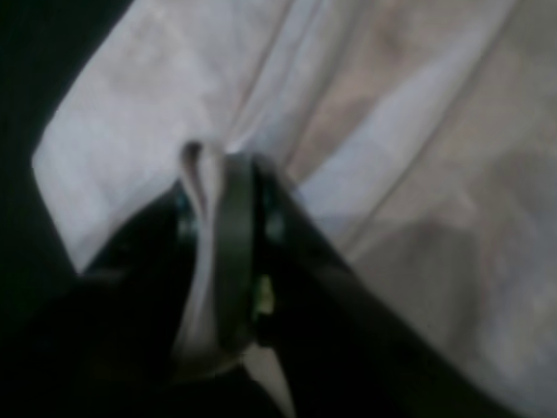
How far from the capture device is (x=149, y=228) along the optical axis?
0.290 feet

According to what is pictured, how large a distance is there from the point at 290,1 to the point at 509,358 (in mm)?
114

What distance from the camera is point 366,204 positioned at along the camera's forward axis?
13.0cm

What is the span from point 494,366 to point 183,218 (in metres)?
0.100

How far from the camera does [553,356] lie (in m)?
0.130

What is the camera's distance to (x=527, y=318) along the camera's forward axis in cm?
12.9

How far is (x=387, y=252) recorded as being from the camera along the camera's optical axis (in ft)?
0.438

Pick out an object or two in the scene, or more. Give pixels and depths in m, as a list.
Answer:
- T-shirt (430, 110): 0.119 m

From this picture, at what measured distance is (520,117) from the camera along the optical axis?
0.378ft

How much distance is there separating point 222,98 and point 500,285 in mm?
92

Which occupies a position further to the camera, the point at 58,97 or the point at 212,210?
the point at 58,97

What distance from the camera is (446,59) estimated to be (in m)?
0.115

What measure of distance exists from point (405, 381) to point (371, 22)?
9.1 centimetres

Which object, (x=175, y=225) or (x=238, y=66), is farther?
(x=238, y=66)

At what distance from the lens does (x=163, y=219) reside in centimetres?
9.1

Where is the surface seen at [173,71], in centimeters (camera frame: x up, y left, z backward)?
(4.2, 3.2, -13.4)

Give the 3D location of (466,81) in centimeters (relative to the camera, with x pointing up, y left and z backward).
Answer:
(3.1, -4.5, -11.6)
